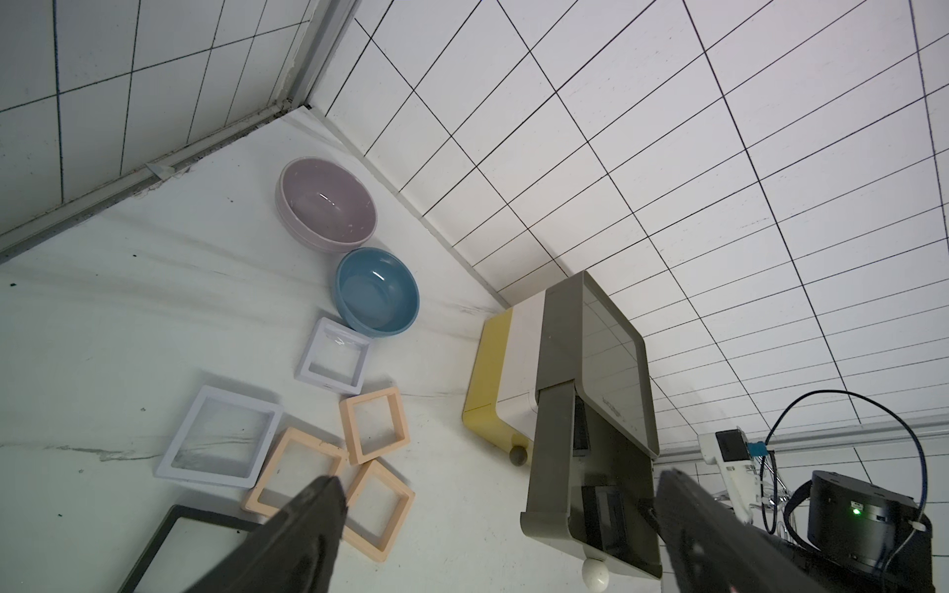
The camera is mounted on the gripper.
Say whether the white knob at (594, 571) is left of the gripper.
No

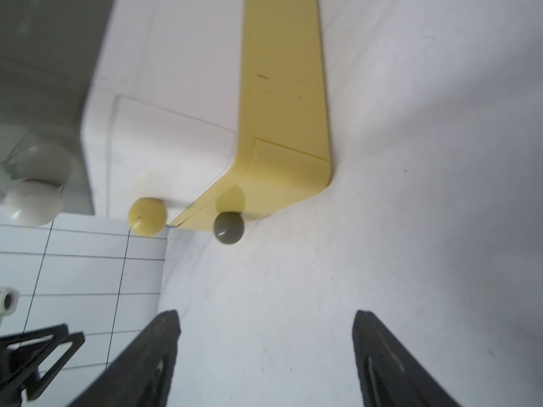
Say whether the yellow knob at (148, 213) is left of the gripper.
Yes

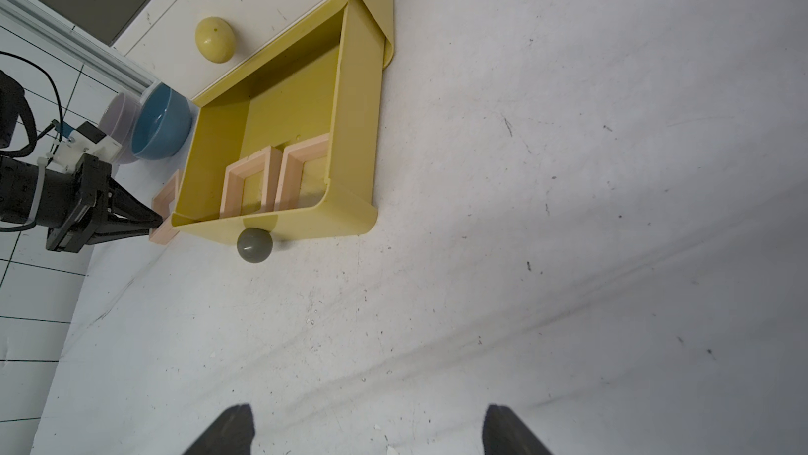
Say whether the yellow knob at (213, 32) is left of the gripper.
Yes

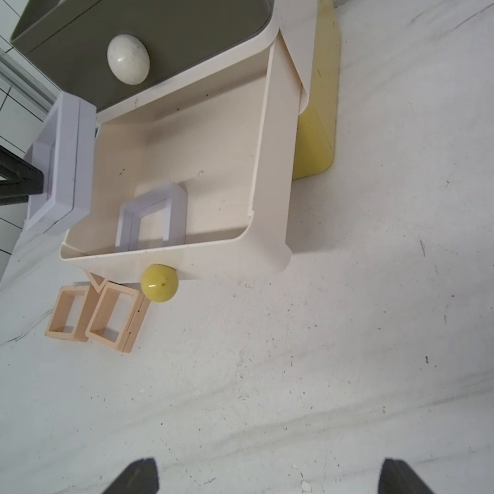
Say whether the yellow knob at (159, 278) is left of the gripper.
Yes

